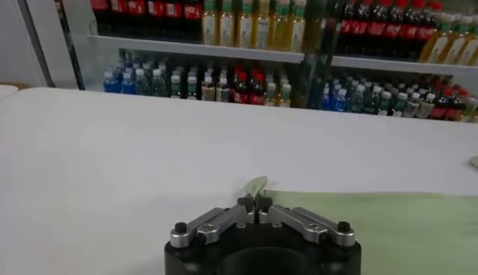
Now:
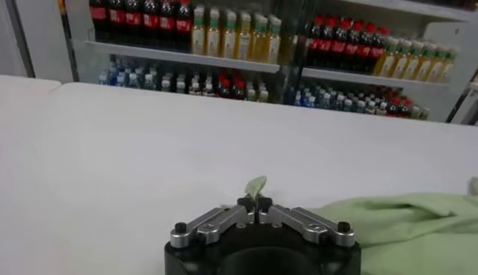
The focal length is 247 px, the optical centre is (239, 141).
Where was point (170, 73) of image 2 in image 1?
[181, 67]
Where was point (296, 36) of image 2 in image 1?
[324, 19]
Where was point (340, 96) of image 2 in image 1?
[376, 88]
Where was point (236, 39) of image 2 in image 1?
[253, 25]
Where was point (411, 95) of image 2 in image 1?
[466, 84]
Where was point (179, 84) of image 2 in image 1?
[190, 79]
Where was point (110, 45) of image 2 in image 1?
[115, 38]
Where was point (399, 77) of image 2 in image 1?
[453, 62]
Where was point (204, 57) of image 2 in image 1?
[217, 48]
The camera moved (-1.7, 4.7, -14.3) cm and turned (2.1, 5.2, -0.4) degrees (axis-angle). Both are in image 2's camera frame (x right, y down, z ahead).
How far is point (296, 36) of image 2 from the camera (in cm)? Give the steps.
In image 1: (324, 19)
Lens distortion: small
With the camera's turn undone = (324, 19) rotated by (-2.1, -5.2, 0.4) degrees = (299, 34)
Shift in x = 299 - 296 = 3 px, too small to triangulate
Depth by eye ≈ 107.8 cm
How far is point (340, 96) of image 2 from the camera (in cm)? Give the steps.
In image 1: (376, 88)
Lens distortion: small
With the camera's turn undone = (376, 88) rotated by (-2.1, -5.2, 0.4) degrees = (348, 100)
Shift in x = 348 - 340 = 8 px, too small to triangulate
Depth by eye ≈ 135.3 cm
